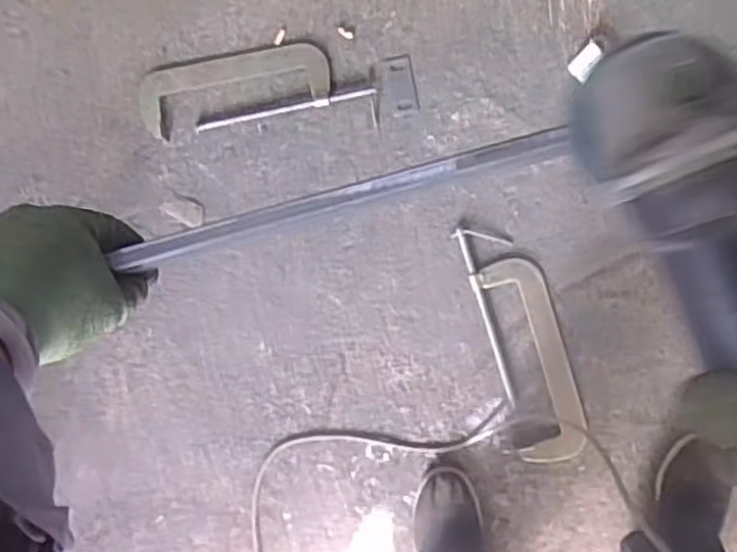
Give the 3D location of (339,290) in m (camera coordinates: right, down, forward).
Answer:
(-0.049, 0.024, 1.276)

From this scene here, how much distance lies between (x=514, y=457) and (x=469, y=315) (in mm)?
239

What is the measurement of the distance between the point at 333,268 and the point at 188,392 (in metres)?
0.328

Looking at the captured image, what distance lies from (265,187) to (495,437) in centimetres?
56.6

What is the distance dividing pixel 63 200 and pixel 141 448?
0.456 metres

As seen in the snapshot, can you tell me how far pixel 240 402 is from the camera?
4.210ft

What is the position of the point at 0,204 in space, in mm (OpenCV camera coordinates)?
(-676, -131, 1398)

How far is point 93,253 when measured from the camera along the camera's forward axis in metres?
0.433

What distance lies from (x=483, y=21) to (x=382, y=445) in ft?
2.380

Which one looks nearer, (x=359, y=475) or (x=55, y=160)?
(x=359, y=475)

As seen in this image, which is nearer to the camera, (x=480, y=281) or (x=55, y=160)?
(x=480, y=281)

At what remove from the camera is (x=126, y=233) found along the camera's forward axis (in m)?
0.476

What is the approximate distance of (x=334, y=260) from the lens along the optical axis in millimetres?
1276

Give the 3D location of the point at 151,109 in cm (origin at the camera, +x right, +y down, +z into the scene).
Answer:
(-38.1, -29.2, 133.8)

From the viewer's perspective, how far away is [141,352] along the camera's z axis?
1.322 meters

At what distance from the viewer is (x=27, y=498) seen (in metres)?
0.309

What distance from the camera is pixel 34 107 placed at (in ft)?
4.581

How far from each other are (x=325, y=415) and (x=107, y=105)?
678 millimetres

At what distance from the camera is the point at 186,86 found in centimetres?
133.1

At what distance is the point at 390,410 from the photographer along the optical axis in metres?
1.254
